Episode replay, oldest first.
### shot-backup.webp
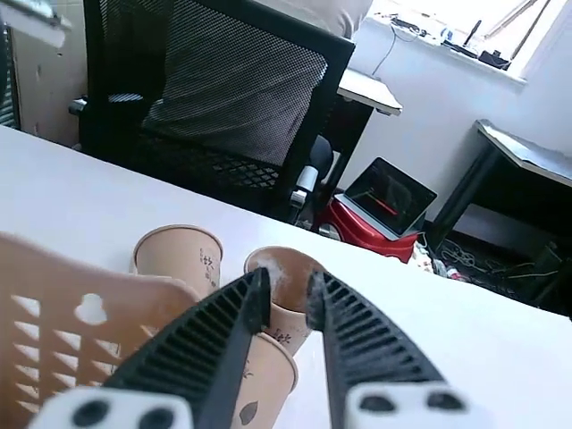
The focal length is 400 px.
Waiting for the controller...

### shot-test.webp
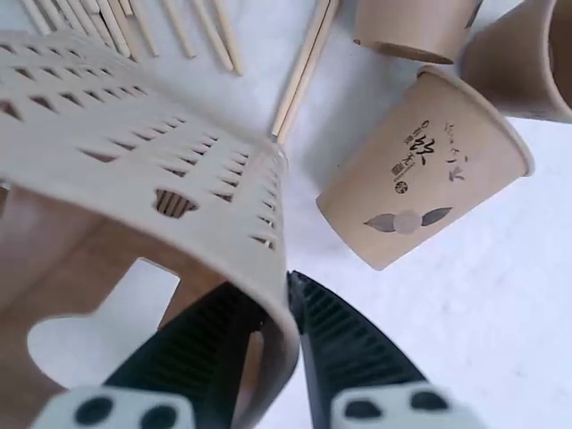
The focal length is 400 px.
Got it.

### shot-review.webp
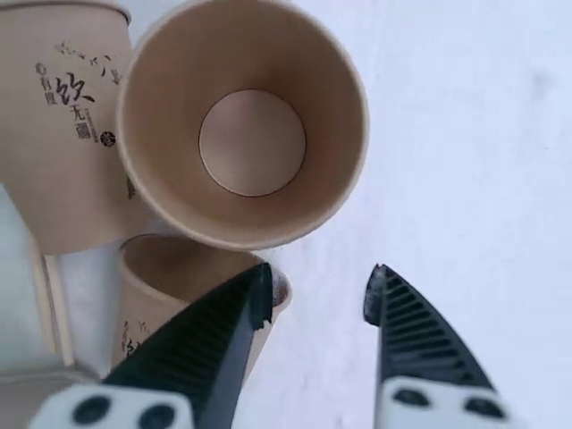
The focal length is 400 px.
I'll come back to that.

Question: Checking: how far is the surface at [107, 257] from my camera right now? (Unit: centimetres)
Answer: 21.2 cm

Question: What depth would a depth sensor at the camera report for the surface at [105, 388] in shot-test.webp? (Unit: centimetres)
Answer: 7.7 cm

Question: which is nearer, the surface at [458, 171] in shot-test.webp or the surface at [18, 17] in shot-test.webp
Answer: the surface at [458, 171] in shot-test.webp

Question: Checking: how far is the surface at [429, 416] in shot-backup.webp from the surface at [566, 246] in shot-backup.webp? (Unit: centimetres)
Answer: 223.5 cm

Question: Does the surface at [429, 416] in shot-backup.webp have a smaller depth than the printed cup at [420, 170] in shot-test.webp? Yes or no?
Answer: yes

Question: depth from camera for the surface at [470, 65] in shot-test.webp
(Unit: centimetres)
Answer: 21.6 cm

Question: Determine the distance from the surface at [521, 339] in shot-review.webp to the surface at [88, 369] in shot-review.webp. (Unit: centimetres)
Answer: 24.1 cm

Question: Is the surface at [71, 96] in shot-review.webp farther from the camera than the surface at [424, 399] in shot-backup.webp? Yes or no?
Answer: yes

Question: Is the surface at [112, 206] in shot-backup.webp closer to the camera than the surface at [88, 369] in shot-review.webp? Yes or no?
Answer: no

